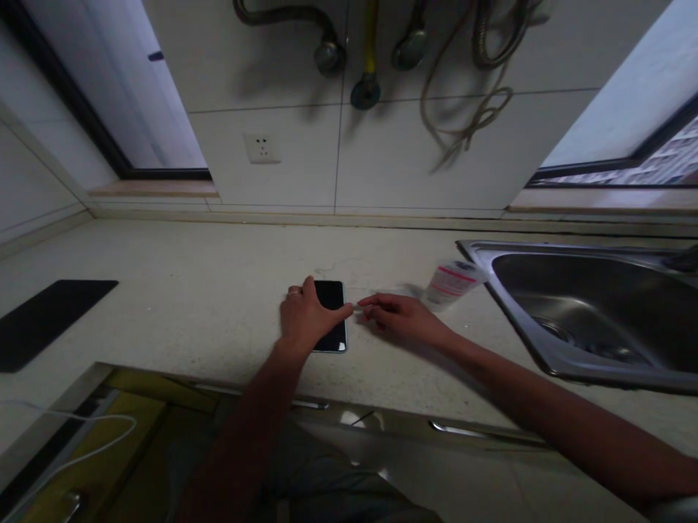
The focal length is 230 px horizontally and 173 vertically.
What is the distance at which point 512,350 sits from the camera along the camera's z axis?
0.41 meters

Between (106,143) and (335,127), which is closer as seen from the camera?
(335,127)

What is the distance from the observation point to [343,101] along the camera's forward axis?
1.582 ft

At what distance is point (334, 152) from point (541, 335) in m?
0.64

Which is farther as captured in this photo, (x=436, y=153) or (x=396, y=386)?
(x=436, y=153)

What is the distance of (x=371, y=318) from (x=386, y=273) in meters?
0.19

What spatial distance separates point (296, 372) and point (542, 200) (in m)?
0.78

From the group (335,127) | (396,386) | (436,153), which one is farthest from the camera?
(436,153)

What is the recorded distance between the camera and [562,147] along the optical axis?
575 mm

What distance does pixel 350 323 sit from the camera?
41.3cm

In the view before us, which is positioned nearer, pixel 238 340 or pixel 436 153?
pixel 238 340

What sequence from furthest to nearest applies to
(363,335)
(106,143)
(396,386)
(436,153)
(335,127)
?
(106,143) > (436,153) > (335,127) > (363,335) > (396,386)

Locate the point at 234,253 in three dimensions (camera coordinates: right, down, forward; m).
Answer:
(-0.308, -0.029, 0.562)

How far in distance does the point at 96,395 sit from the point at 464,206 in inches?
37.95

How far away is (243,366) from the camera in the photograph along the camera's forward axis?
31.8 centimetres

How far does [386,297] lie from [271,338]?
0.696ft

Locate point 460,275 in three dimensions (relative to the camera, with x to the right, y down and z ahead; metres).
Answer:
(0.162, 0.027, 0.385)

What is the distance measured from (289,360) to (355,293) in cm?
21.8

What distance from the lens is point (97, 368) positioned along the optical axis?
28.9 centimetres

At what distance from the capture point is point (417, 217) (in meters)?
0.72

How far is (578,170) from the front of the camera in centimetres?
62.3

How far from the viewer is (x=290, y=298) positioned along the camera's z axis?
378 millimetres

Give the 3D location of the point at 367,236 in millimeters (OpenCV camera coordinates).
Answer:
(48, -95, 689)
